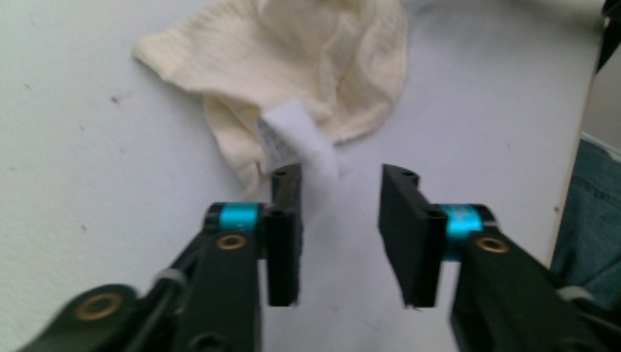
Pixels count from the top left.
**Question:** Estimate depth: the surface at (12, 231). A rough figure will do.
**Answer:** Maybe 15 cm.

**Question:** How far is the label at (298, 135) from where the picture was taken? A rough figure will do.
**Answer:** About 15 cm from the camera.

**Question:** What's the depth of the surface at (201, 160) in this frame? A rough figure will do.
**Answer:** Its depth is about 18 cm.

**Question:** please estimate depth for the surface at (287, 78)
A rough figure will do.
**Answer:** I'd estimate 20 cm.

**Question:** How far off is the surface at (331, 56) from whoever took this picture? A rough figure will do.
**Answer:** About 19 cm.

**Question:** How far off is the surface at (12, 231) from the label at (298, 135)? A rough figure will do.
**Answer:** 15 cm or so.

